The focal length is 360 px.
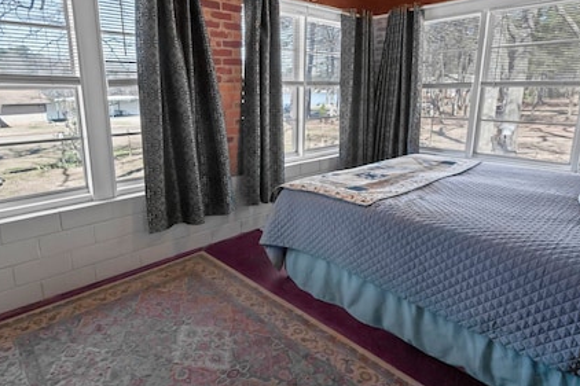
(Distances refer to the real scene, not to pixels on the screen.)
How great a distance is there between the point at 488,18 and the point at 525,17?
0.27 metres

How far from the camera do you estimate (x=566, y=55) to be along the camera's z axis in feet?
9.34

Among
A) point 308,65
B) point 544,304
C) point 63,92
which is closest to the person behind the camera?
point 544,304

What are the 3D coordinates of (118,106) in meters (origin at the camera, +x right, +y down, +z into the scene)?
(-1.12, -0.57, 2.24)

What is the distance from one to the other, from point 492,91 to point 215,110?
249 cm

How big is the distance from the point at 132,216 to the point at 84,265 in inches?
16.0

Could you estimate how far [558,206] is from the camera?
1.82 meters

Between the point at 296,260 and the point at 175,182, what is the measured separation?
978mm

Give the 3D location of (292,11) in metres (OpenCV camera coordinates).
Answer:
(0.01, -1.59, 3.02)

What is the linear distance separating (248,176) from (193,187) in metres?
0.56

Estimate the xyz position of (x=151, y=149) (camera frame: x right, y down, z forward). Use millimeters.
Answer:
(-890, -288, 2226)

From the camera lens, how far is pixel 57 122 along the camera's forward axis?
80.3 inches

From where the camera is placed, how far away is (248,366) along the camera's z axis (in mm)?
1639

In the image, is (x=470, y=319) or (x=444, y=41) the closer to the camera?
(x=470, y=319)

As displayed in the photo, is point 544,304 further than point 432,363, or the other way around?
point 432,363

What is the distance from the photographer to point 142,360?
1.65m

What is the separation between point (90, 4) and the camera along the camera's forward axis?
1942 millimetres

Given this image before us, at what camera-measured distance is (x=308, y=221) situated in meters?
2.05

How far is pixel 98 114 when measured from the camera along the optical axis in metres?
2.12

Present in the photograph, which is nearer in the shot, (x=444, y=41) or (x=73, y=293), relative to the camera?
(x=73, y=293)

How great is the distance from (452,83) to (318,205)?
2.29 m

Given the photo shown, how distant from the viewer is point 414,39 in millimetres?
3350

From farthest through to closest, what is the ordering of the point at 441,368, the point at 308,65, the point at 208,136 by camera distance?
1. the point at 308,65
2. the point at 208,136
3. the point at 441,368
